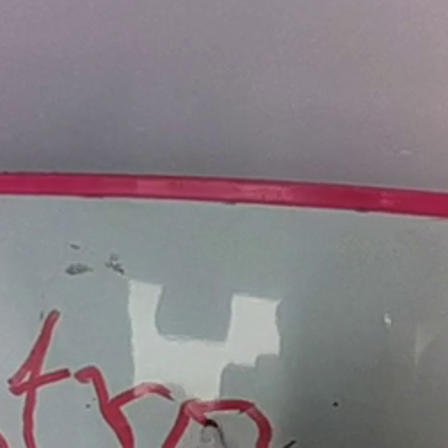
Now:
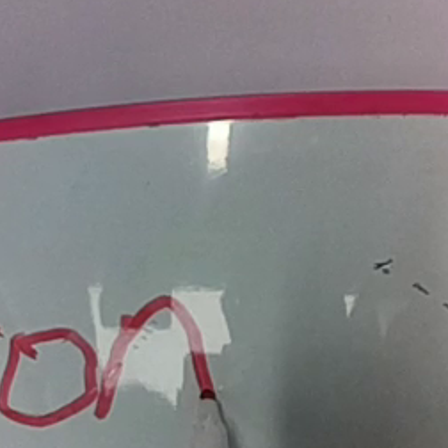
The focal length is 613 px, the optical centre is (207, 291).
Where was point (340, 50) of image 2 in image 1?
[439, 102]
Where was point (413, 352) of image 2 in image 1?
out of view
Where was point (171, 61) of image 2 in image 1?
[268, 92]
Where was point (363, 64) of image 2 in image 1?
out of view
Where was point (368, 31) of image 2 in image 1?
out of view
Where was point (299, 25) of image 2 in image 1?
[402, 72]
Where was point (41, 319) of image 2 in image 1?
[217, 386]
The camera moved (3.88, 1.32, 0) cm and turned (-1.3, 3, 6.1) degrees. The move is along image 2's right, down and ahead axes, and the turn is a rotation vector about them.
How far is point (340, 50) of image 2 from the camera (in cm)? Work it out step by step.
Same point in image 1: (439, 102)
Lens distortion: too large to triangulate
Estimated depth ~ 46.2 cm
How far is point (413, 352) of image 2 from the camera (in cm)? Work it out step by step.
Same point in image 1: out of view, so can't triangulate
Estimated depth ~ 13.9 cm
